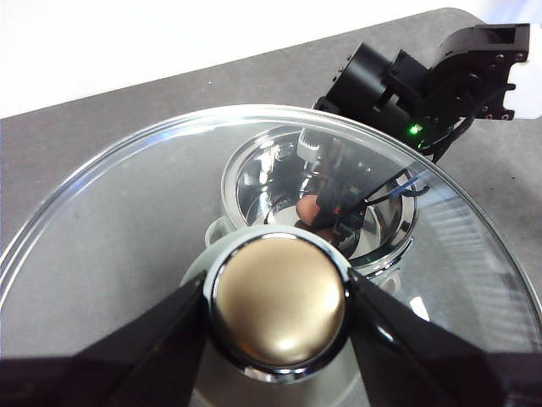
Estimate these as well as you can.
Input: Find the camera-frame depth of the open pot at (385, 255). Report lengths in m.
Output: About 0.420 meters.
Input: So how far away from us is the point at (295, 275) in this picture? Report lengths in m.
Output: About 0.108 meters.
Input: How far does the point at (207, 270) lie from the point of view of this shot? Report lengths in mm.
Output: About 122 millimeters.
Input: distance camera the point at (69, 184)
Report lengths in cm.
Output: About 17.9 centimeters.
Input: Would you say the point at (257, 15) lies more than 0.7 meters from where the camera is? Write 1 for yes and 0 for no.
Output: 1
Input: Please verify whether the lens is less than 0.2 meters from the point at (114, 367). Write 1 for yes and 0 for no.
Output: 1
